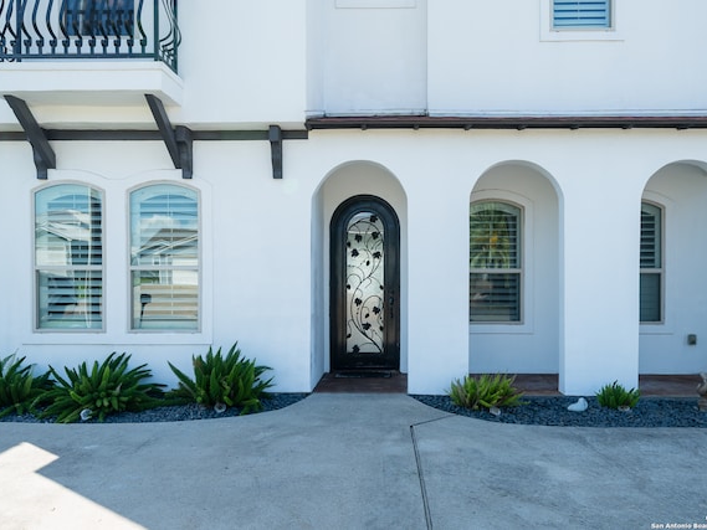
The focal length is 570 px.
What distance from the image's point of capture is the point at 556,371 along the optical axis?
847 cm

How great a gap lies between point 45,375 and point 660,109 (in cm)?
871

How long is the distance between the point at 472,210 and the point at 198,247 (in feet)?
13.3

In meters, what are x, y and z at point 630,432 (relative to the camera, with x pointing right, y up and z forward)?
(2.93, -1.77, 5.95)

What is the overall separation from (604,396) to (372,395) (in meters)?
2.82

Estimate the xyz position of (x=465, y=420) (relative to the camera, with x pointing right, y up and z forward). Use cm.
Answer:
(125, -174, 632)

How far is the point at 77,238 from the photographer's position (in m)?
7.56

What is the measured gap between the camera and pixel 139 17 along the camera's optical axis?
6358mm

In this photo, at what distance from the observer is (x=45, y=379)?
714 centimetres

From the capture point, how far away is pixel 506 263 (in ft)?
28.1

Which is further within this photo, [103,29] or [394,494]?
[103,29]

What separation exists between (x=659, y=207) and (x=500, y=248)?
2.46m

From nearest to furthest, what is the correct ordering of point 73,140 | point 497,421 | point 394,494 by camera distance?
point 394,494 < point 497,421 < point 73,140

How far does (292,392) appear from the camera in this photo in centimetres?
740

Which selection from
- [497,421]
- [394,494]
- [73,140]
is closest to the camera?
[394,494]

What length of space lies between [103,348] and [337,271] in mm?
3361

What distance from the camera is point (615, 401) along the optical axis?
6.65m

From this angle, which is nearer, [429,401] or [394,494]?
[394,494]

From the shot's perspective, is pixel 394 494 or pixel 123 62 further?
pixel 123 62

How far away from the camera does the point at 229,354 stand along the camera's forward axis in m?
6.97

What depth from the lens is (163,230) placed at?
24.7ft

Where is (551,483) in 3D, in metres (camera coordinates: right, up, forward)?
(1.62, -1.79, 4.62)

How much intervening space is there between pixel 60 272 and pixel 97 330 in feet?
3.09
